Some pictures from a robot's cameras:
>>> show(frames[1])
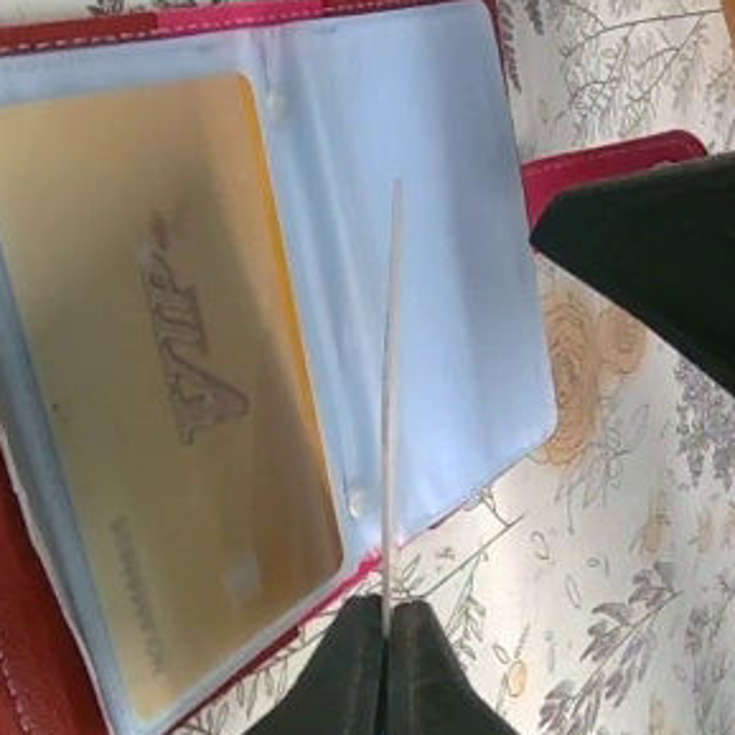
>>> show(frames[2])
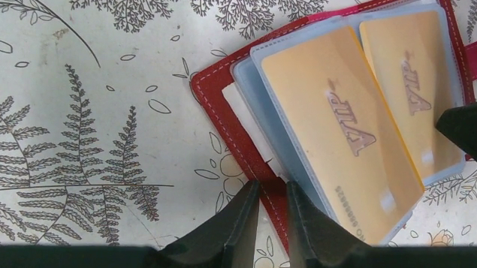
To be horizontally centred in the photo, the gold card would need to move left.
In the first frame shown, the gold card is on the left.
